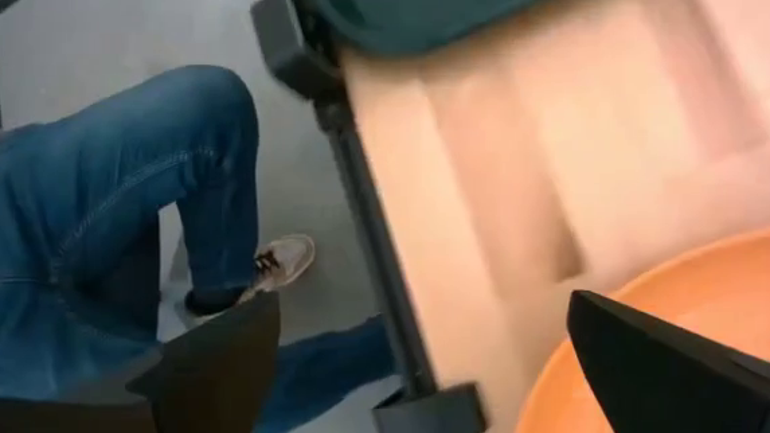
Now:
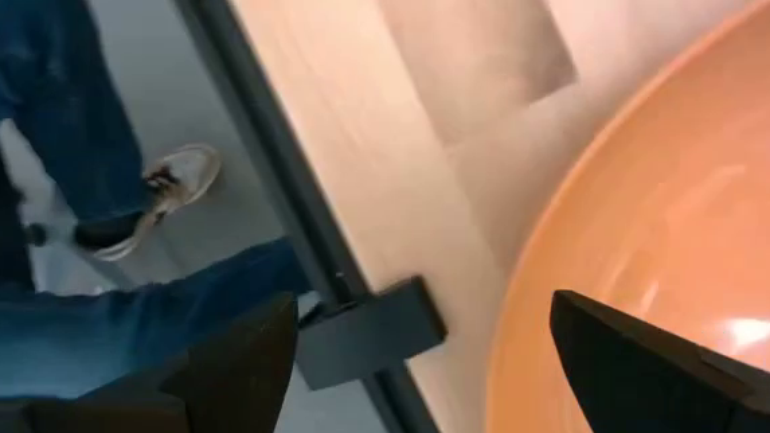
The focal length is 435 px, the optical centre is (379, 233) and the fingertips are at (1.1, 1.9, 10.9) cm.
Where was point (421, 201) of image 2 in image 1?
[480, 333]
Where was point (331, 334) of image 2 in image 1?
[406, 413]
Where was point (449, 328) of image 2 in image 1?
[489, 424]
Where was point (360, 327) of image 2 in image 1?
[428, 412]
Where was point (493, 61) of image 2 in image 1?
[535, 254]
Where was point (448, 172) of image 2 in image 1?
[500, 319]
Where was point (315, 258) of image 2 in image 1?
[404, 358]
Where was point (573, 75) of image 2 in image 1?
[587, 269]
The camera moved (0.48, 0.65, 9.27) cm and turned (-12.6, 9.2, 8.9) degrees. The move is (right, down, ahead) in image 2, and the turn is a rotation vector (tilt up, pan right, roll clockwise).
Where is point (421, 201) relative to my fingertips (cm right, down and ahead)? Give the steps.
Match in image 1: (480, 333)
Lens distortion: small
Corrected for the turn = (480, 333) rotated by (12.6, -9.2, -8.9) degrees = (413, 224)
Disparity in y = 224 - 201 = 23 px
Pixels from centre = 224 - 233 = -9 px
Depth = (focal length · move down - pixels from centre · move ahead) / disparity = (435 · 0.65 - (-9) · 9.27) / 23 = (282.75 - (-83.43)) / 23 = 366.18 / 23 = 15.9 cm
Right of the camera = (x - centre x) · depth / focal length = (421 - 379) · 15.9 / 435 = 1.5 cm
Down from the camera = (y - centre y) · depth / focal length = (201 - 233) · 15.9 / 435 = -1.2 cm
Offset = (right, down, depth) - fingertips = (1.5, -1.2, 15.9) - (1.1, 1.9, 10.9) = (0.4, -3.1, 5.0) cm
Is that point where the fingertips would close? no
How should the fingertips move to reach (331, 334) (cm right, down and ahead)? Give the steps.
Match in image 1: (406, 413)
Lens distortion: small
Corrected for the turn = (406, 413) rotated by (12.6, -9.2, -8.9) degrees = (355, 308)
Disparity in y = 308 - 334 = -26 px
Pixels from centre = 308 - 233 = 75 px
Depth = (focal length · move down - pixels from centre · move ahead) / disparity = (435 · 0.65 - 75 · 9.27) / (-26) = (282.75 - 695.25) / (-26) = -412.5 / (-26) = 15.9 cm
Right of the camera = (x - centre x) · depth / focal length = (331 - 379) · 15.9 / 435 = -1.8 cm
Down from the camera = (y - centre y) · depth / focal length = (334 - 233) · 15.9 / 435 = 3.7 cm
Offset = (right, down, depth) - fingertips = (-1.8, 3.7, 15.9) - (1.1, 1.9, 10.9) = (-2.9, 1.8, 5.0) cm
Is that point where the fingertips would close? no
